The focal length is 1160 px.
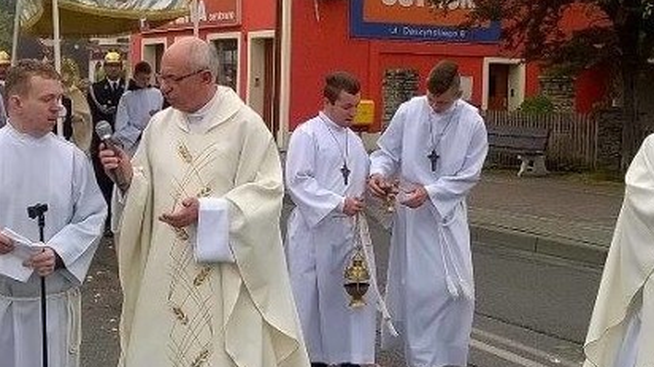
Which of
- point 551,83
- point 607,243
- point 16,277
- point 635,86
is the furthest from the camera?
point 551,83

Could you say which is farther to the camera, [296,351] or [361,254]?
[361,254]

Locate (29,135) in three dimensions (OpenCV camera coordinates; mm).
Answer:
(-1091, -174, 4228)

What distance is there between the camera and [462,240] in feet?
22.8

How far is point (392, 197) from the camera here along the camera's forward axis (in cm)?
684

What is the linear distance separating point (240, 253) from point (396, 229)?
280cm

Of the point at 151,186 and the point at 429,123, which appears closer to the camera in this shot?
the point at 151,186

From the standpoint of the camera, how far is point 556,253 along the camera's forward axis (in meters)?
13.3

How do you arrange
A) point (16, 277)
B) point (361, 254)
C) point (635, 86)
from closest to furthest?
1. point (16, 277)
2. point (361, 254)
3. point (635, 86)

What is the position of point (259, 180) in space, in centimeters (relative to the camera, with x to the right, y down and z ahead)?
(-26, -1, 451)

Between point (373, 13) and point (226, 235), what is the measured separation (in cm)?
2716

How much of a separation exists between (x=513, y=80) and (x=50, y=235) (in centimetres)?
2970

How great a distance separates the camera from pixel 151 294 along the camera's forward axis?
4.43 metres

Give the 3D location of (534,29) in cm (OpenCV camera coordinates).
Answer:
(414, -308, 2332)

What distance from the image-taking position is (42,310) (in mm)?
4143

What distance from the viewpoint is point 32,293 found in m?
4.17

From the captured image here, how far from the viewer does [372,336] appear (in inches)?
261

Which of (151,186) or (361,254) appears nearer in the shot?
(151,186)

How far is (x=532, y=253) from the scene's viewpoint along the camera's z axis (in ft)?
44.3

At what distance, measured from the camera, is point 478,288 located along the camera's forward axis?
424 inches

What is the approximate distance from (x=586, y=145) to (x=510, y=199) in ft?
21.5

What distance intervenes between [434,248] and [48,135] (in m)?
3.15

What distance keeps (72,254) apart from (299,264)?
2.70 m
